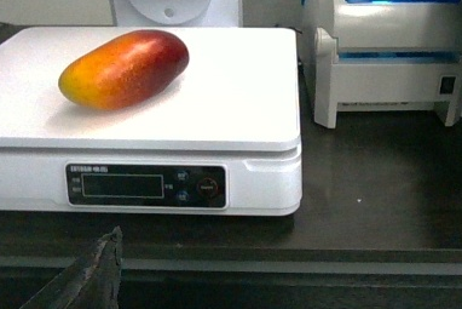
(1) If I nudge the mango closer to the white-and-blue printer, which way does it travel in the photo, right or left?
Solution: right
(2) Which direction, left or right, must x grow across the image so that the white-and-blue printer gets a larger x than the mango?
Solution: right
(3) In OpenGL-style texture coordinates with v = 0 at the bottom of the image, which has the greater v, the white-and-blue printer or the mango?
Solution: the white-and-blue printer
